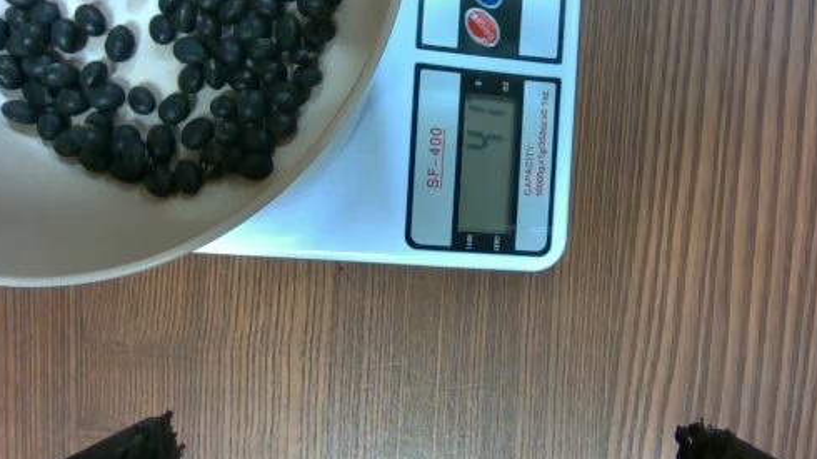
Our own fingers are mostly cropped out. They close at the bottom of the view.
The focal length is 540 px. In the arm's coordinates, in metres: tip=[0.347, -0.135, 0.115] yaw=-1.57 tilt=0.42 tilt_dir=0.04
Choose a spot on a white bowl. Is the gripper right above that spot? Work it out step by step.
White bowl: pixel (20, 222)
Where the gripper would land: (447, 331)
Gap right in the image: about -0.119 m
Gap up in the image: about 0.041 m
Image right, in the arm's axes = (cos(yaw), sin(yaw)) = (cos(-1.57), sin(-1.57)) = (0.001, -1.000)
Image up, in the arm's axes = (-sin(yaw), cos(yaw)) = (1.000, 0.001)
Move = gap right * image right + gap up * image up = -0.119 * (0.001, -1.000) + 0.041 * (1.000, 0.001) = (0.041, 0.119) m
Target = tip + move = (0.347, -0.135) + (0.041, 0.119) = (0.388, -0.016) m
Length of the move = sqrt(0.041^2 + 0.119^2) = 0.126 m
Lined up (within 0.02 m)? 0.126 >= 0.02, so no
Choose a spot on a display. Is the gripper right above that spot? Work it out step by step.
Display: pixel (484, 217)
Where the gripper would land: (447, 331)
Gap right in the image: about 0.013 m
Gap up in the image: about 0.046 m
Image right, in the arm's axes = (cos(yaw), sin(yaw)) = (cos(-1.57), sin(-1.57)) = (0.001, -1.000)
Image up, in the arm's axes = (-sin(yaw), cos(yaw)) = (1.000, 0.001)
Move = gap right * image right + gap up * image up = 0.013 * (0.001, -1.000) + 0.046 * (1.000, 0.001) = (0.046, -0.013) m
Target = tip + move = (0.347, -0.135) + (0.046, -0.013) = (0.393, -0.148) m
Length of the move = sqrt(0.046^2 + (-0.013)^2) = 0.048 m
Lined up (within 0.02 m)? 0.048 >= 0.02, so no
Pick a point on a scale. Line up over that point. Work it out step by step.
Scale: pixel (436, 191)
Where the gripper would land: (447, 331)
Gap right in the image: about -0.005 m
Gap up in the image: about 0.055 m
Image right, in the arm's axes = (cos(yaw), sin(yaw)) = (cos(-1.57), sin(-1.57)) = (0.001, -1.000)
Image up, in the arm's axes = (-sin(yaw), cos(yaw)) = (1.000, 0.001)
Move = gap right * image right + gap up * image up = -0.005 * (0.001, -1.000) + 0.055 * (1.000, 0.001) = (0.055, 0.005) m
Target = tip + move = (0.347, -0.135) + (0.055, 0.005) = (0.402, -0.130) m
Length of the move = sqrt(0.055^2 + 0.005^2) = 0.055 m
Already lined up (within 0.02 m)? 0.055 >= 0.02, so no
